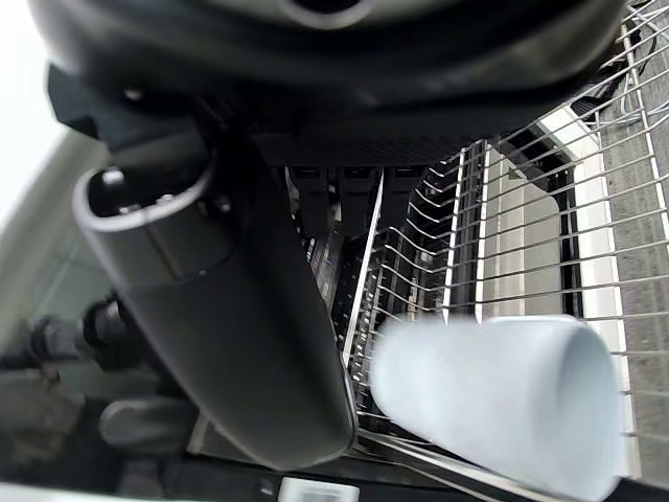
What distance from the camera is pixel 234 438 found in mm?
80

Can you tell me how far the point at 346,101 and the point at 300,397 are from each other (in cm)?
6.4

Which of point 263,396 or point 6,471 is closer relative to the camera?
point 263,396

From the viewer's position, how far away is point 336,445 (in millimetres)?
89

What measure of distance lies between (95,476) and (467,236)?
0.392m

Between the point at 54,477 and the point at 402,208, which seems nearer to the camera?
the point at 402,208

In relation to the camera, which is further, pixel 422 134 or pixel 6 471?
pixel 6 471

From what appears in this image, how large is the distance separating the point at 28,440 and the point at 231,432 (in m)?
0.180

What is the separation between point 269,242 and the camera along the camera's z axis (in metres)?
0.058

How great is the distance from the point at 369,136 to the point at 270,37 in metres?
0.026

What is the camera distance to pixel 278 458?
8.5cm

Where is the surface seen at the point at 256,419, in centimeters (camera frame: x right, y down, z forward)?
(-1.9, 3.9, 7.6)

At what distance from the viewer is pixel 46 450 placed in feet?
0.567

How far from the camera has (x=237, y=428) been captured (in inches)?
3.02

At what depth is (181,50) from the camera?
44mm

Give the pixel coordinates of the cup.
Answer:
(491,397)

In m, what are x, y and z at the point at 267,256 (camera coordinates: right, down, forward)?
(-0.013, 0.000, 0.057)

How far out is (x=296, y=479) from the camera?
23.0 cm
